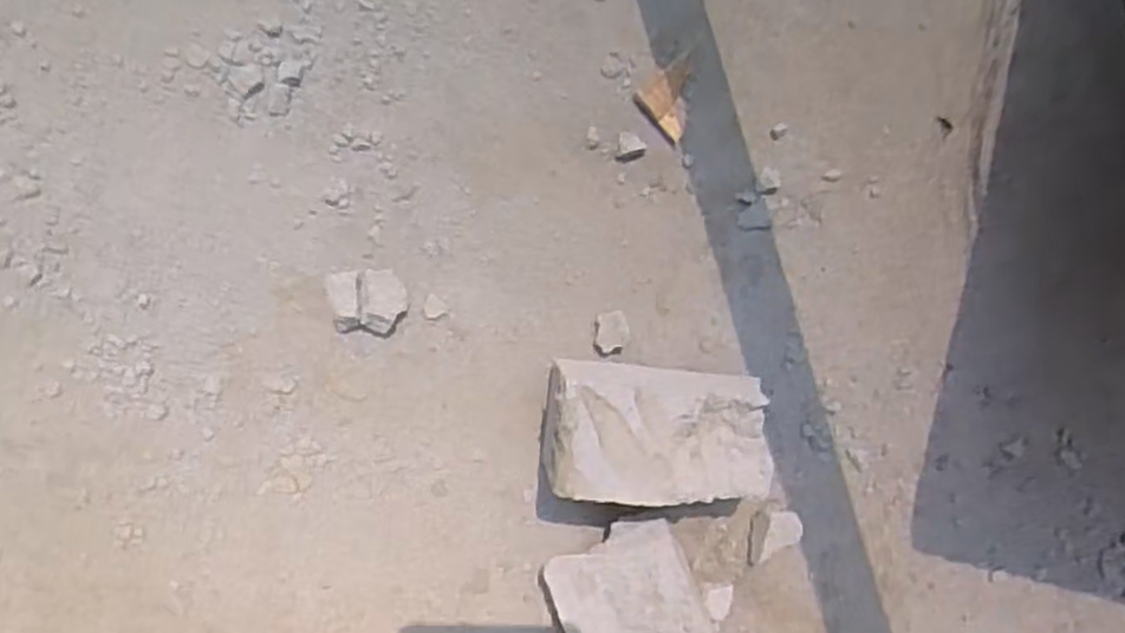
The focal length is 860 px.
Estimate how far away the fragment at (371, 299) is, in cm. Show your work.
Opposite edges: (326, 298), (408, 298)
True span: about 4.7 cm
Span in the image = 408 - 326 = 82 px
Distance = focal length * true span / span in the image = 860 * 4.7 / 82 = 49.3 cm
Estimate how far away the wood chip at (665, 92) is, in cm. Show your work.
Opposite edges: (683, 51), (674, 144)
True span: about 5.8 cm
Span in the image = sqrt((683 - 674)^2 + (144 - 51)^2) = 93 px
Distance = focal length * true span / span in the image = 860 * 5.8 / 93 = 53.6 cm
